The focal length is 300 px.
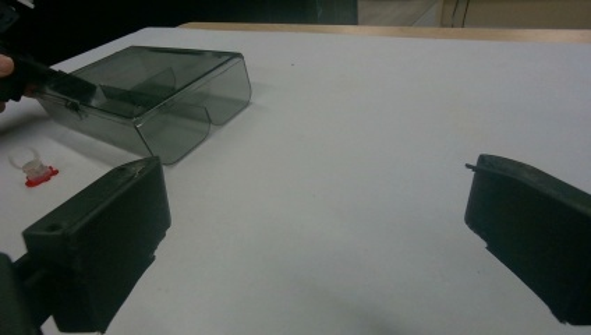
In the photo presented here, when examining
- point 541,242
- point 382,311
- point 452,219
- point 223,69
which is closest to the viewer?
point 541,242

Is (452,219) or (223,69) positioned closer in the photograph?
(452,219)

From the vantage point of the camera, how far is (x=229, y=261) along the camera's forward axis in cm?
16.8

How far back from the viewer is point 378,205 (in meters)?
0.18

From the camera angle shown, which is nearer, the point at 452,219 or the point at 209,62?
the point at 452,219

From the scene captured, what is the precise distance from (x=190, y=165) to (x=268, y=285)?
0.431 ft

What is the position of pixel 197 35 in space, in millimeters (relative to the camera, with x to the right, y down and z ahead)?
(-177, -238, 545)

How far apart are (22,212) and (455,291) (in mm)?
299

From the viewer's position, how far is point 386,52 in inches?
13.83

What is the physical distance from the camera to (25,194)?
0.25 meters

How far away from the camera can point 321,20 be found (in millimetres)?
1665

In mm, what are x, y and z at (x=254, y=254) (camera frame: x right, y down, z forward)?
(-23, 49, 169)

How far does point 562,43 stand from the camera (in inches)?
11.44

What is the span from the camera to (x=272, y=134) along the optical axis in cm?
25.9

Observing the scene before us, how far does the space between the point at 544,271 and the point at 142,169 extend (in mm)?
97

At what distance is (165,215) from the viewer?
85mm

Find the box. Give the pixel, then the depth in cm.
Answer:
[152,90], 25.4 cm

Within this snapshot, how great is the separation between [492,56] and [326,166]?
8.72 inches
